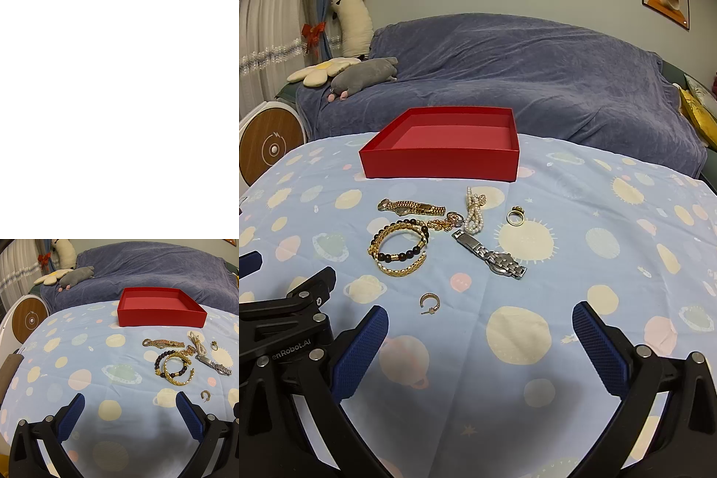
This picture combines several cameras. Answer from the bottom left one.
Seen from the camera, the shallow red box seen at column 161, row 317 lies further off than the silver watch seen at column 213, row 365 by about 3.4 inches.
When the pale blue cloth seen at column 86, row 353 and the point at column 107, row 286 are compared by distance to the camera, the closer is the pale blue cloth seen at column 86, row 353.
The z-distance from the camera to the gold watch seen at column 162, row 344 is 8.8 inches.
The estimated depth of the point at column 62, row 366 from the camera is 9.0 inches.
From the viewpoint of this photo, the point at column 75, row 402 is 3.6 inches away.
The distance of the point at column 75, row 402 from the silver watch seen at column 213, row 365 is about 9.3 inches.
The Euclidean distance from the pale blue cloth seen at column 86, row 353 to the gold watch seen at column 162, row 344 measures 6.5 inches.
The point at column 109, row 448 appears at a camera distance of 4.6 inches.
